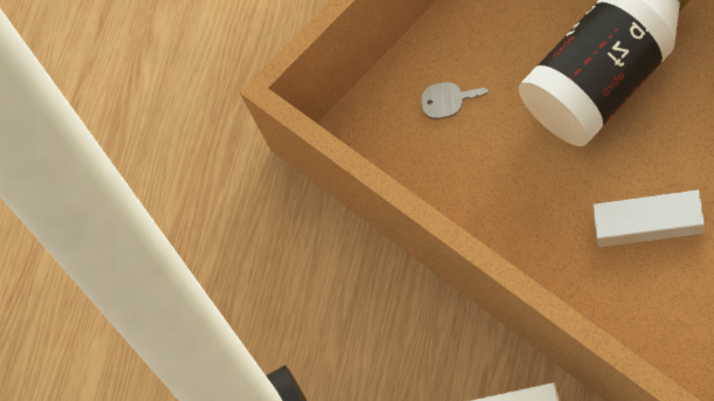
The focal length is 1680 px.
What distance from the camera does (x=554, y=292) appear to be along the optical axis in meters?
1.041

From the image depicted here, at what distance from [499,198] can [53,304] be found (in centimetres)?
30.6

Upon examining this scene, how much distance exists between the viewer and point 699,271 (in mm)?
1026

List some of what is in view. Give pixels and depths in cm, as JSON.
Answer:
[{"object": "key", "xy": [446, 99], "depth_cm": 112.4}, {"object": "block", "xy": [649, 219], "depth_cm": 103.6}, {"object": "bottle", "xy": [606, 56], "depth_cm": 105.1}]

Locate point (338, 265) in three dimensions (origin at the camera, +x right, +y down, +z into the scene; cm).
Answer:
(-1.2, 4.2, 109.0)

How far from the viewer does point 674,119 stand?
108.0 centimetres

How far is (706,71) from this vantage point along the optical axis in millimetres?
1092

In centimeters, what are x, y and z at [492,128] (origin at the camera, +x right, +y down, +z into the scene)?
(8.9, -4.8, 110.8)

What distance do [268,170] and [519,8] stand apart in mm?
203

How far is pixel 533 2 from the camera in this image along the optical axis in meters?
1.149

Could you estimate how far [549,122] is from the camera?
108.4cm

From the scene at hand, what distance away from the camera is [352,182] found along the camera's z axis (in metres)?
1.044

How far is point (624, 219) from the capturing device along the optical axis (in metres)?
1.040
